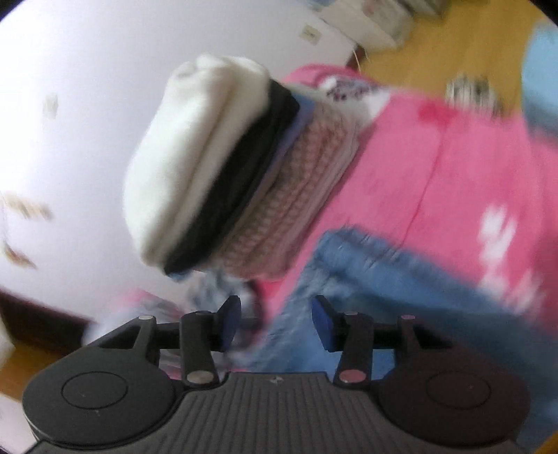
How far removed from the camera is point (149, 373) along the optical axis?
54 millimetres

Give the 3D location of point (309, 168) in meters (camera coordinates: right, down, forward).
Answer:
(0.032, -0.070, 0.253)

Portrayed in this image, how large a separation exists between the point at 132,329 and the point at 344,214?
0.220 metres

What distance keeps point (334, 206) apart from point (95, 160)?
48.18 inches

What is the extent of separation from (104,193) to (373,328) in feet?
4.490

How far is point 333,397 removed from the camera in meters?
0.050

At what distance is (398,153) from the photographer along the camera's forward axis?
207 millimetres

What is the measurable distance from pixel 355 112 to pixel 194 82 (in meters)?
0.183

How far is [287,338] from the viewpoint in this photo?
21.1cm

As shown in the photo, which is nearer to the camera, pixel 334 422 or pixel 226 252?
pixel 334 422

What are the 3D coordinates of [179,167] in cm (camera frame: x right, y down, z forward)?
(-8.4, -6.2, 20.9)

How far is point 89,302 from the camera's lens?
1.386 metres

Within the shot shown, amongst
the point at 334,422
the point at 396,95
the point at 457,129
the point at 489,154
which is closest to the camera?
the point at 334,422

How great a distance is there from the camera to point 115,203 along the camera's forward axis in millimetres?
1137

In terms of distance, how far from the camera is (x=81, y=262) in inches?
48.49

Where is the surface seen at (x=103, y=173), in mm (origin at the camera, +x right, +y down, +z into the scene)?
(-841, -318, 1035)

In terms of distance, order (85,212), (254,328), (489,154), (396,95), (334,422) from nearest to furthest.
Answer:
(334,422) → (489,154) → (396,95) → (254,328) → (85,212)

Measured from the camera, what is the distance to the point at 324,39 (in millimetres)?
980

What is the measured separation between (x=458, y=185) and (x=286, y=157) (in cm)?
16.0

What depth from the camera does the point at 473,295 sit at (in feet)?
0.363

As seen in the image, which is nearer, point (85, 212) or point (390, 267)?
point (390, 267)

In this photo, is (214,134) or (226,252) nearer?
(214,134)
